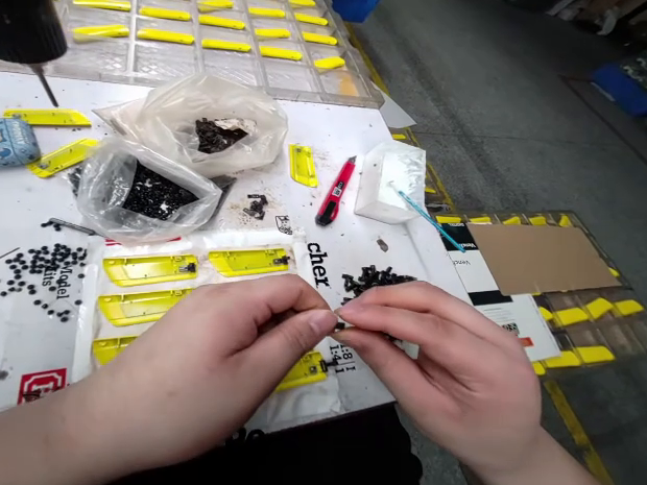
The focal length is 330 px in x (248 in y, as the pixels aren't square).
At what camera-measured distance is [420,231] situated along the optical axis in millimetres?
434

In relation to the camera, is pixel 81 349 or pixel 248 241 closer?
pixel 81 349

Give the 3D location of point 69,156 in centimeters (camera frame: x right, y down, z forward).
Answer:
(-24.6, -10.8, 27.0)

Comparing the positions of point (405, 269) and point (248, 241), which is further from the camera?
point (405, 269)

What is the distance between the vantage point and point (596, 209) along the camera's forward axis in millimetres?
2261

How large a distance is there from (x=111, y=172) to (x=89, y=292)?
0.455 feet

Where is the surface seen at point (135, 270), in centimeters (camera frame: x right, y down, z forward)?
(-16.1, 3.2, 27.3)

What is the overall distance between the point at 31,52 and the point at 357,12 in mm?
1789

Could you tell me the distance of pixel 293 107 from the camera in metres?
0.419

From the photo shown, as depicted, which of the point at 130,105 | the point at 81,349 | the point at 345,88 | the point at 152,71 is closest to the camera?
the point at 81,349

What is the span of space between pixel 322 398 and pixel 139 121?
0.365 m

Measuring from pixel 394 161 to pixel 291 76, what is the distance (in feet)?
0.783

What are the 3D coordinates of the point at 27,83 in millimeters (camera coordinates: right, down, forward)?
(-321, -225, 276)

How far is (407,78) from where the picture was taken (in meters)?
1.895

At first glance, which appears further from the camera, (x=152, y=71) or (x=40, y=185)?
(x=152, y=71)

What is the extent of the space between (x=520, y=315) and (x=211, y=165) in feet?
2.276

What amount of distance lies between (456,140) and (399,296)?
196.0cm

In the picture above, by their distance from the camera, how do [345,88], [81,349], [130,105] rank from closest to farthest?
[81,349] < [130,105] < [345,88]

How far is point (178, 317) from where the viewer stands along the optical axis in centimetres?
17.5

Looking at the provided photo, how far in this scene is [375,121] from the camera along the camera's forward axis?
0.477m

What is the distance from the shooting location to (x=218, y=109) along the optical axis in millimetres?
352

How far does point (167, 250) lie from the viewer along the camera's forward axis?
28.8 centimetres

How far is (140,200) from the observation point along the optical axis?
0.290m
